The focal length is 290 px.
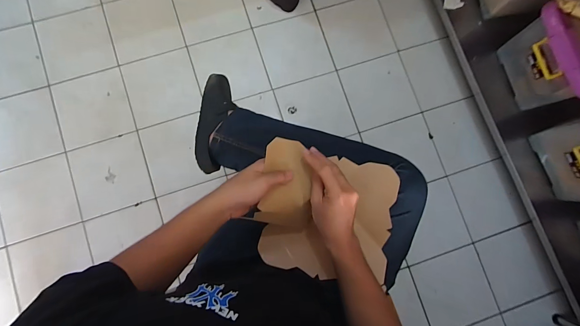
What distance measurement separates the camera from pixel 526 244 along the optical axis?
1.095 metres

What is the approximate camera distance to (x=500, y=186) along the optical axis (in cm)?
113.4

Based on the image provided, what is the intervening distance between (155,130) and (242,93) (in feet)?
1.248

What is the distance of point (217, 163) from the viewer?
654 mm

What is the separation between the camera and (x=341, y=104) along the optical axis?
1.202m

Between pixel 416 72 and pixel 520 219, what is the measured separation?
69.8 centimetres

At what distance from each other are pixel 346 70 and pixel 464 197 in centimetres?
79.3

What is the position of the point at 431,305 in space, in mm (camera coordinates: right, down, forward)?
(531, 537, 1076)

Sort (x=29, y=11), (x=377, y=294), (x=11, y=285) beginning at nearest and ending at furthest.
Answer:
(x=377, y=294)
(x=11, y=285)
(x=29, y=11)

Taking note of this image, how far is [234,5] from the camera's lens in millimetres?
1231

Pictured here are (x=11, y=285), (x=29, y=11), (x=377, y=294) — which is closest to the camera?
(x=377, y=294)

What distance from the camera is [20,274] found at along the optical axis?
102.8 centimetres

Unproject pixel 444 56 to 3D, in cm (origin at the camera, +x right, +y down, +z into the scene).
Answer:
(64.1, -44.3, 118.5)

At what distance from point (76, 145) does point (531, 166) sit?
1.760 m

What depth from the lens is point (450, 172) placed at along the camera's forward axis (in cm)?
114.3

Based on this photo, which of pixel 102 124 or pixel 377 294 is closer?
pixel 377 294

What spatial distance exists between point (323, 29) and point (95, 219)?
123.4 cm

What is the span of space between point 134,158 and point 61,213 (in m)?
0.331

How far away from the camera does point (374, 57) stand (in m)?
1.262

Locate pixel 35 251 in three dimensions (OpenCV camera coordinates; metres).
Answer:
(-0.937, 0.326, 1.053)

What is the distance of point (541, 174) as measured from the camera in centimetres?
104.8

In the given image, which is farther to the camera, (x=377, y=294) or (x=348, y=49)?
(x=348, y=49)

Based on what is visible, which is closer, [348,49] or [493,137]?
[493,137]
